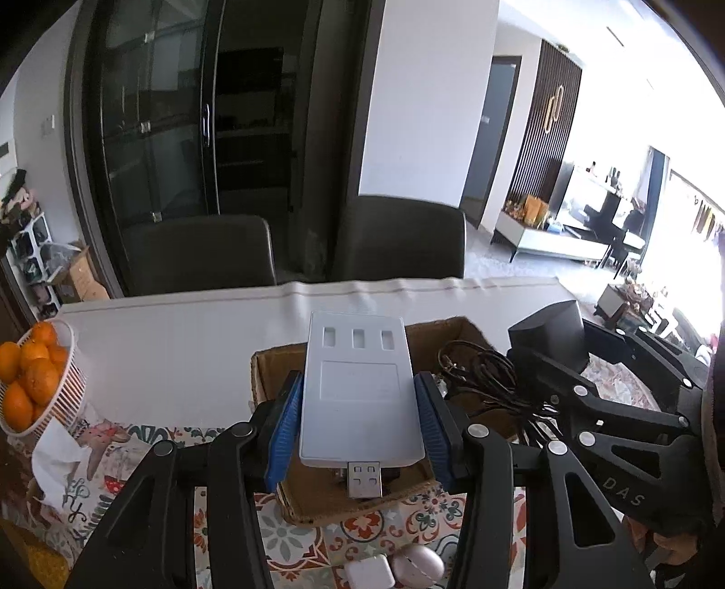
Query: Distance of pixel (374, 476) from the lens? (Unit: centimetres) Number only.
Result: 9.2
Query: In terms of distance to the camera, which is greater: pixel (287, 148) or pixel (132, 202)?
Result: pixel (287, 148)
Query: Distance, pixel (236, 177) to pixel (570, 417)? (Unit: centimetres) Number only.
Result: 328.9
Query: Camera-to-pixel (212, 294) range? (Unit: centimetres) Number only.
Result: 50.3
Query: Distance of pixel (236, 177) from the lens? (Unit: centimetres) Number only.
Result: 262.8
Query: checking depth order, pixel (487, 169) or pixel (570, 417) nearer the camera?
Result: pixel (570, 417)
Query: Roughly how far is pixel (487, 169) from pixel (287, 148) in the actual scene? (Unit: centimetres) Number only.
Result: 247.6
